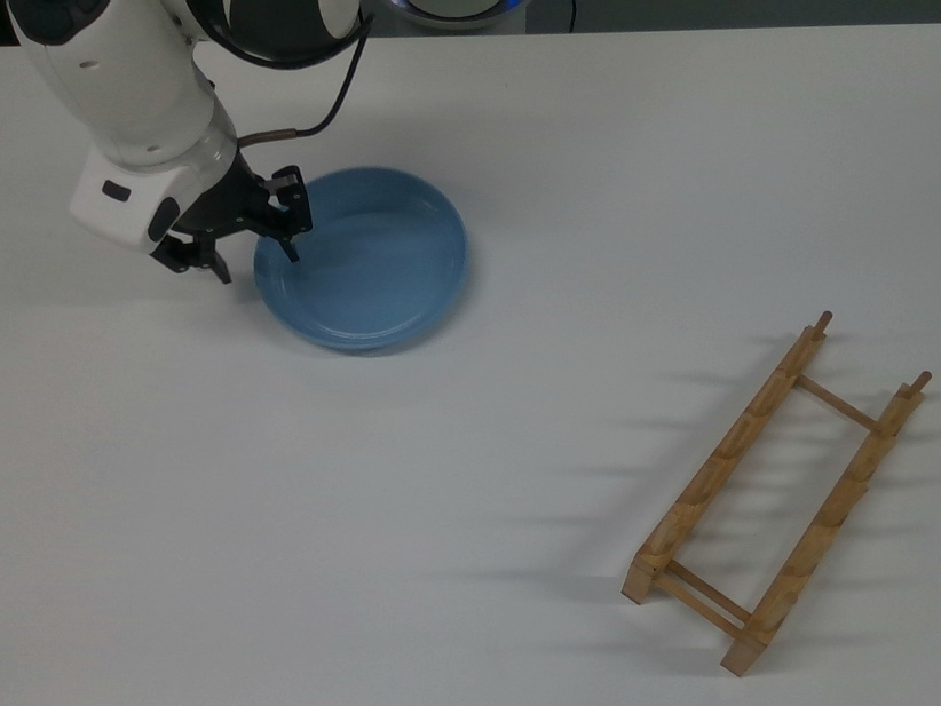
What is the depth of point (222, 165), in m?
0.73
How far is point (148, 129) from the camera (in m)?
0.66
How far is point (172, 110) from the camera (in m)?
0.66
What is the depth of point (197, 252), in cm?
87.0
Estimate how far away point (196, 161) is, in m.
0.71
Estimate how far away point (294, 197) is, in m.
0.83
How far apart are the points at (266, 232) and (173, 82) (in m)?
0.22
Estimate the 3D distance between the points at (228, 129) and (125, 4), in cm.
14.4
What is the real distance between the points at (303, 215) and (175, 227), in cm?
10.3
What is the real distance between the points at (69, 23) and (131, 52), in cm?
3.6
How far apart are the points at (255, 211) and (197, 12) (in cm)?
20.2
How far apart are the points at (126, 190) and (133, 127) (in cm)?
6.5
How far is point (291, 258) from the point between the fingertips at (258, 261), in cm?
3.3
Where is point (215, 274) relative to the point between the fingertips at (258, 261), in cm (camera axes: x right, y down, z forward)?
-3.2, 1.4, -1.8
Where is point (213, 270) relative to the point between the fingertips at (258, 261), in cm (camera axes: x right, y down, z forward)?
-3.3, 1.2, -2.4
